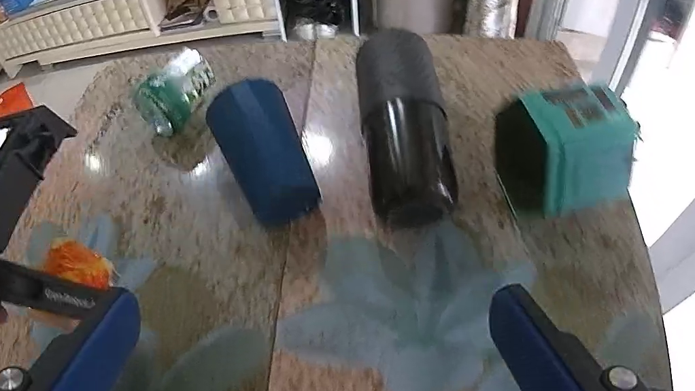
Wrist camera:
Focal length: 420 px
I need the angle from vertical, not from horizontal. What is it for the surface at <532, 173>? 1°
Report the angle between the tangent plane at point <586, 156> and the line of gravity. 32°
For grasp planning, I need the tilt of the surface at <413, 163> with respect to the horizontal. 14°
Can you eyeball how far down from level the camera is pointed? 56°
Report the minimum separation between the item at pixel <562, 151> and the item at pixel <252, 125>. 149mm
